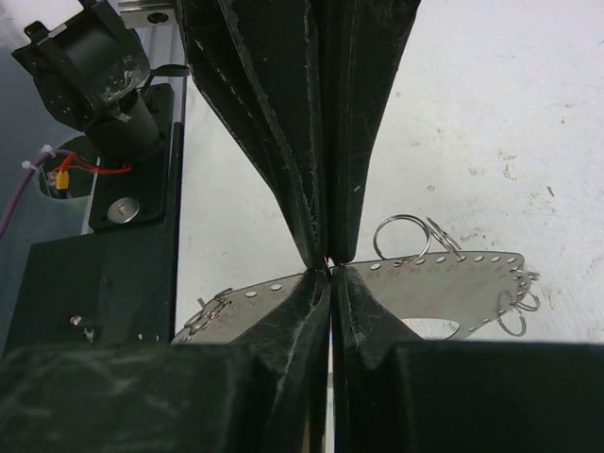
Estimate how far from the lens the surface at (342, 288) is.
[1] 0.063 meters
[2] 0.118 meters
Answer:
2
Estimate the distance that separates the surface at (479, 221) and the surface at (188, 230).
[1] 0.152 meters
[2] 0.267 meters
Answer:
2
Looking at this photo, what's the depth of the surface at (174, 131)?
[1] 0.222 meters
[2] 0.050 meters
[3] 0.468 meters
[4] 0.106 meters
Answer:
3
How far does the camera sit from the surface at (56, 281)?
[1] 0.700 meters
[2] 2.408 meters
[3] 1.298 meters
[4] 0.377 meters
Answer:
4
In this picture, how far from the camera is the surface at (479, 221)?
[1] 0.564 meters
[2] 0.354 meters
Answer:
2
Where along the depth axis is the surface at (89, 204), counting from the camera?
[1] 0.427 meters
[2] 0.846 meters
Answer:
1
